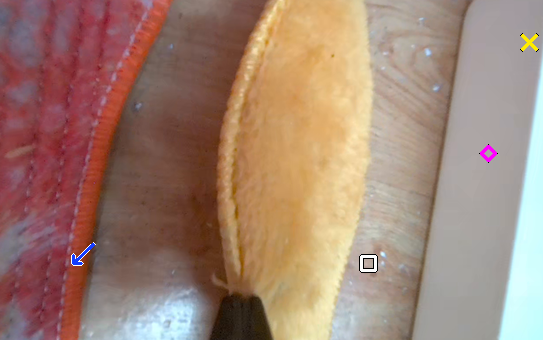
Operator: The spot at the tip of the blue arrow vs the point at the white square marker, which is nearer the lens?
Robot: The spot at the tip of the blue arrow.
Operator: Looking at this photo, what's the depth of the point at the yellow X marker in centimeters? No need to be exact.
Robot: ~13cm.
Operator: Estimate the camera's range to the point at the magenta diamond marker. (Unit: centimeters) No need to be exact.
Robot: ~14cm.
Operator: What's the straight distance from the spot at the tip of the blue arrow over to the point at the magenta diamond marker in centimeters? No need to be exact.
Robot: ~17cm.
